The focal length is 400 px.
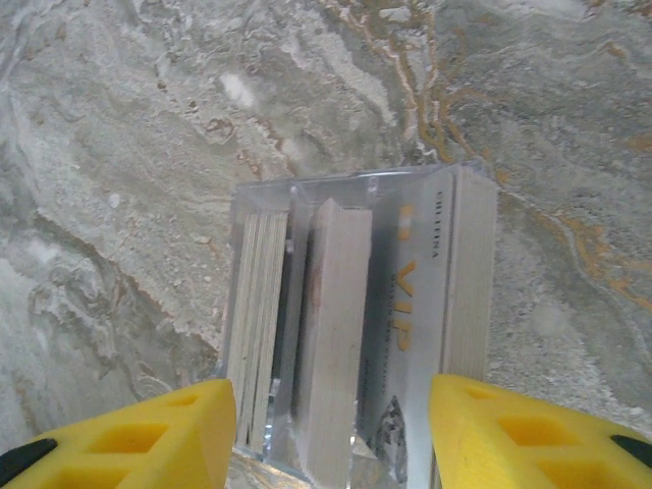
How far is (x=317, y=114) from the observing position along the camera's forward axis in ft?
0.683

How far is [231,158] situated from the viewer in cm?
22.9

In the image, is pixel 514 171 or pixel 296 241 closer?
pixel 296 241

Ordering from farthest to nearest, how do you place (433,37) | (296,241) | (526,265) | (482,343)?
(433,37) → (526,265) → (296,241) → (482,343)

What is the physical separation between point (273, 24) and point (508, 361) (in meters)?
0.214

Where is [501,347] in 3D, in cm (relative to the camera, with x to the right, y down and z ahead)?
(7.0, 4.1, 15.8)

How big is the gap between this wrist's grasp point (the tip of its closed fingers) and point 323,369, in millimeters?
21

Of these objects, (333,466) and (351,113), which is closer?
(333,466)

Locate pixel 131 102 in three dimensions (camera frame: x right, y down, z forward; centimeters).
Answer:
(-13.5, -9.8, 27.2)

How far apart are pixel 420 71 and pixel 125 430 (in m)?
0.182

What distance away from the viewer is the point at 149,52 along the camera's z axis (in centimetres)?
27.1

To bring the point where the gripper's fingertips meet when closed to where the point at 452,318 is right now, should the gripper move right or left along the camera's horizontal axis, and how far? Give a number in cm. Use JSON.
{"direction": "right", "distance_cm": 2.9}

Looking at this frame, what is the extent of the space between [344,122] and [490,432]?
165 millimetres

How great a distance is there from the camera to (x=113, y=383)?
0.246 metres

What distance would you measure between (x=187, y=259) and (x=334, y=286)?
146 millimetres

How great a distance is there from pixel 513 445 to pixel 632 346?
0.369 feet

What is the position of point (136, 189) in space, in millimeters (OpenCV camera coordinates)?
(-125, -36, 259)

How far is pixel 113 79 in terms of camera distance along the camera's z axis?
284 millimetres

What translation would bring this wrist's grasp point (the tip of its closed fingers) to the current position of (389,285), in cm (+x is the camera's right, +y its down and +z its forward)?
(1.7, -2.3, 2.4)

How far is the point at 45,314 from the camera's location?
284 mm

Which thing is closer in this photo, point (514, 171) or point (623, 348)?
point (623, 348)

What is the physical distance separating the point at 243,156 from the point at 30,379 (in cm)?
22.8

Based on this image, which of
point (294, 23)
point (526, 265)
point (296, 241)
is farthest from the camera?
point (294, 23)

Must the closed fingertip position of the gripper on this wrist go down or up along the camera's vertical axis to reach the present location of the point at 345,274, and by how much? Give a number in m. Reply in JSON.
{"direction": "up", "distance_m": 0.027}

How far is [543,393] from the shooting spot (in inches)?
5.90

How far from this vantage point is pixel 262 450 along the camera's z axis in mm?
129

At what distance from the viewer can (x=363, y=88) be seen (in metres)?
0.199
